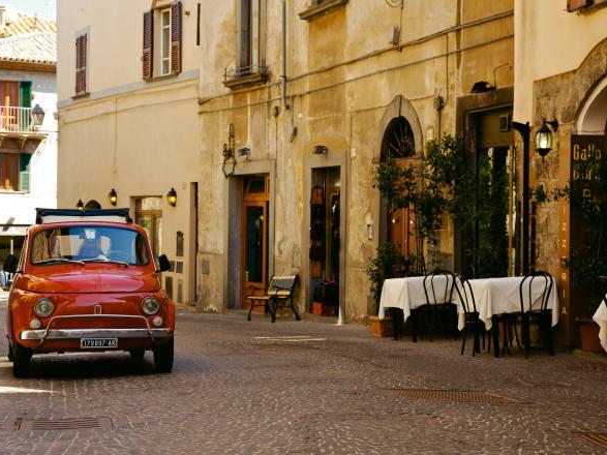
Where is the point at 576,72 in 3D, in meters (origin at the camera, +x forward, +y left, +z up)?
(14.06, -3.15, 1.78)

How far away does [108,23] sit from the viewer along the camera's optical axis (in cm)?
3270

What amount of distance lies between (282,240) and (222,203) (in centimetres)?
303

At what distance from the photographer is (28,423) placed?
9.22m

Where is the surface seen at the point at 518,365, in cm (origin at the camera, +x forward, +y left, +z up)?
(1308, -231, -148)

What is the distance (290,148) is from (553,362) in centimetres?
1077

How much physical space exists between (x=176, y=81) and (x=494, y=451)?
22.0 meters

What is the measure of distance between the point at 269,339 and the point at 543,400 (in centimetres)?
718

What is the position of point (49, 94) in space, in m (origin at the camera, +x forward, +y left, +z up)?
(52.93, 11.10, 5.80)

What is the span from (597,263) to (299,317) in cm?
951

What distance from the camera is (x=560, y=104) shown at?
14411mm

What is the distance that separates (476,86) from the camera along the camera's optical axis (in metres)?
16.8

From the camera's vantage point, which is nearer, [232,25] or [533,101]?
[533,101]

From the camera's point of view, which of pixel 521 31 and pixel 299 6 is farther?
pixel 299 6

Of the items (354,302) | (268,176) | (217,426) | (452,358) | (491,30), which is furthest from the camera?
(268,176)

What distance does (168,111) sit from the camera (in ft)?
96.3

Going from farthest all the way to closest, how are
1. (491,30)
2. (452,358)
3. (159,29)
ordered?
(159,29) → (491,30) → (452,358)

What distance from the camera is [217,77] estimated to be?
26.4m

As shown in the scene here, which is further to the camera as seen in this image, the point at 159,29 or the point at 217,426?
the point at 159,29

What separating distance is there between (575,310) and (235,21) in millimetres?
13495

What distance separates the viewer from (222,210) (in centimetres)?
2602

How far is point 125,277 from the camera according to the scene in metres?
12.4

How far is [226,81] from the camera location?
83.6 feet
